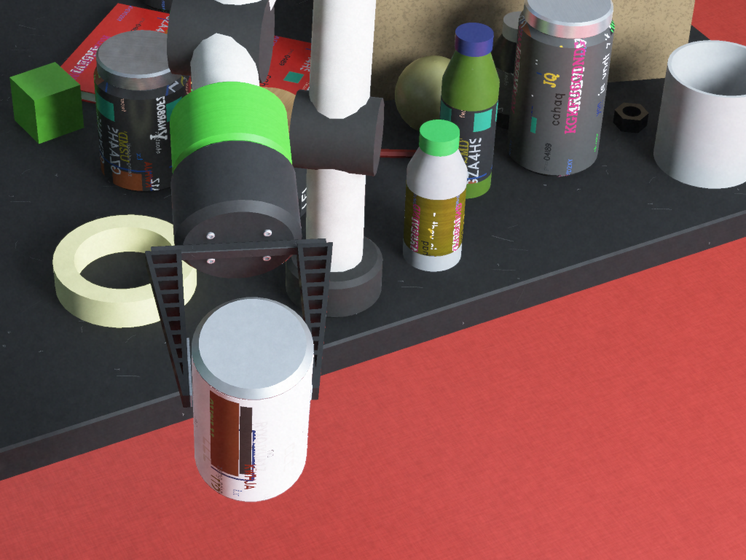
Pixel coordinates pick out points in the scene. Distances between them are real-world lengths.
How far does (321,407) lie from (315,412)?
1.3 cm

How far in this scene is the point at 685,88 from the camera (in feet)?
4.711

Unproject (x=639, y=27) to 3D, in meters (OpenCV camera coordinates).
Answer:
(0.236, -0.224, 1.572)

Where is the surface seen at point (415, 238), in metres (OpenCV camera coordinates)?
(0.033, -0.032, 1.368)

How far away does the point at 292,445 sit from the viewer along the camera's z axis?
3.278ft

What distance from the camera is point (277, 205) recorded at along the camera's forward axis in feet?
3.438

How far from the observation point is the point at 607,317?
2463mm

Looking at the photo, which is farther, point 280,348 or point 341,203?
point 341,203

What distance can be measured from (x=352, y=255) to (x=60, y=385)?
23.4 centimetres

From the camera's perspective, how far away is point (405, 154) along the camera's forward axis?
149.6cm

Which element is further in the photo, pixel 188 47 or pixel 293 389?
pixel 188 47

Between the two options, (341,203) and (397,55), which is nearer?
(341,203)

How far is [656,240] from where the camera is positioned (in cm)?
142.4

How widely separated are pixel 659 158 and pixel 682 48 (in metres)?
0.094

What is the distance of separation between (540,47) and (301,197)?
0.737ft

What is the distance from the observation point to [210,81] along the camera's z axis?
3.665 feet

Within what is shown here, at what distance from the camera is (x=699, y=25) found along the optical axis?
308.8 centimetres

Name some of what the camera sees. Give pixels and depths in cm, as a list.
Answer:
- bottle [435,199]: 133.9 cm
- jar [136,109]: 139.3 cm
